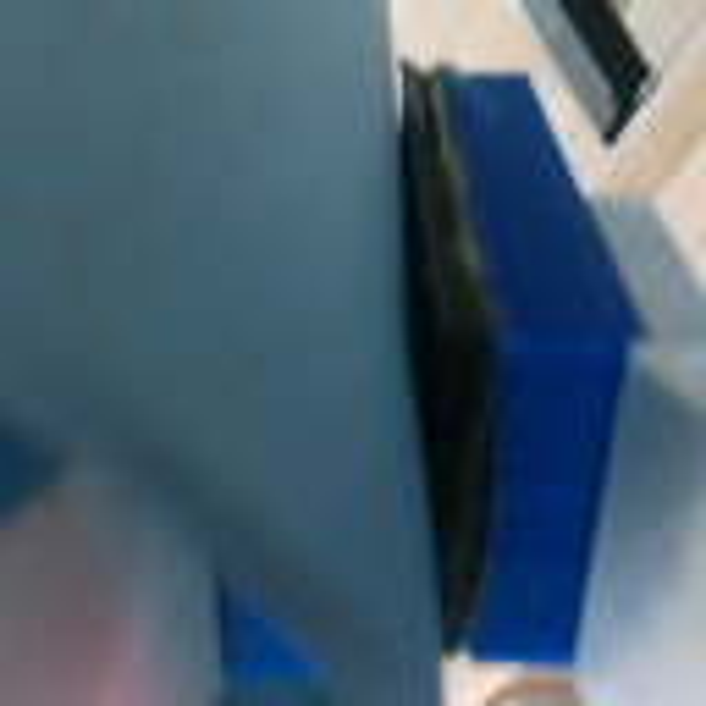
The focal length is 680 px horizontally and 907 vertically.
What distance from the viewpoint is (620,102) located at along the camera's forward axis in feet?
1.08

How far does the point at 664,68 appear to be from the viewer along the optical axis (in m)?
0.36

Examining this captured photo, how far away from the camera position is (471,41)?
1.157 feet

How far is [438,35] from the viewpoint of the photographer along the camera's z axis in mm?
350

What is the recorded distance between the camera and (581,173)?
1.268 feet

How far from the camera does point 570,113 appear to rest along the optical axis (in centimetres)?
37.0

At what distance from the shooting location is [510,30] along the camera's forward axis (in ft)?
1.15

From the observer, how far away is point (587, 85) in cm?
32.7
